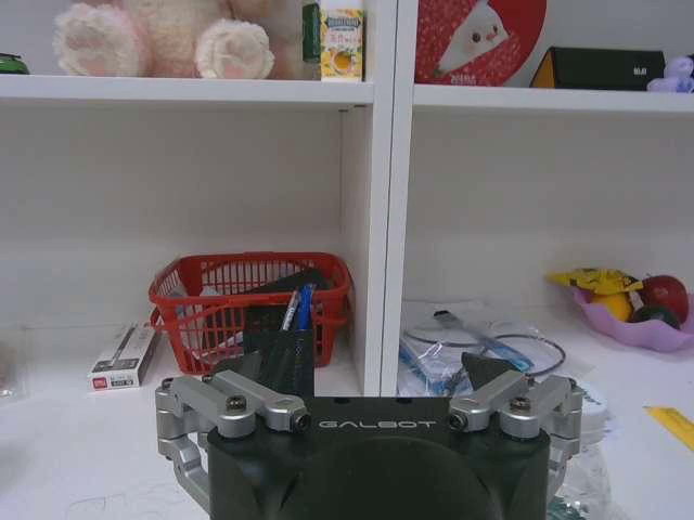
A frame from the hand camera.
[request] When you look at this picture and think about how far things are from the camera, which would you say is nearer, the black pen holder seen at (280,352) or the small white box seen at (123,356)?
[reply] I'd say the black pen holder.
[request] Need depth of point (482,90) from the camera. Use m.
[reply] 0.409 m or so.
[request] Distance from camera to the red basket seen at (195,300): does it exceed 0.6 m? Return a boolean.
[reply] false
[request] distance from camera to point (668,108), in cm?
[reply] About 43.9 cm.
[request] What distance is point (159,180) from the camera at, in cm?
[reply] Its depth is about 62.1 cm.
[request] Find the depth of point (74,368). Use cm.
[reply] It's roughly 55.4 cm from the lens.
